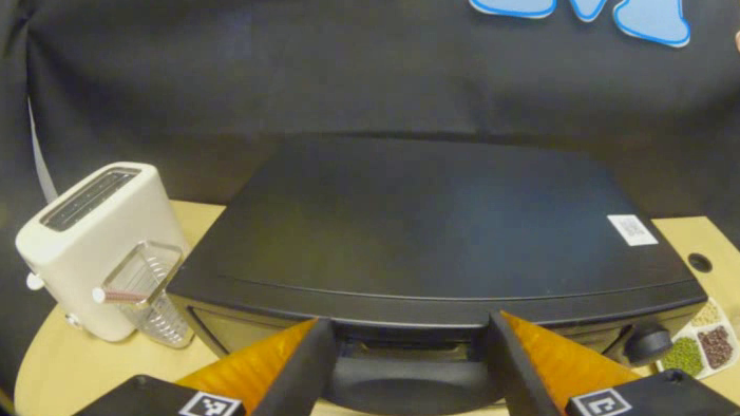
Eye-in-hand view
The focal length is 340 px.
Measured in 3D, the distance from the spot at pixel (x=643, y=205) to the spot at pixel (x=172, y=316) is 76.2 cm.
The spot at pixel (x=210, y=333) is at a depth of 19.9 cm.
Depth comparison of the spot at pixel (x=643, y=205) and the spot at pixel (x=593, y=94): the farther is the spot at pixel (x=643, y=205).
In camera coordinates, the spot at pixel (x=619, y=186) has a depth of 25.2 cm.
Measured from the camera, the spot at pixel (x=192, y=228) is 56.2 cm away.
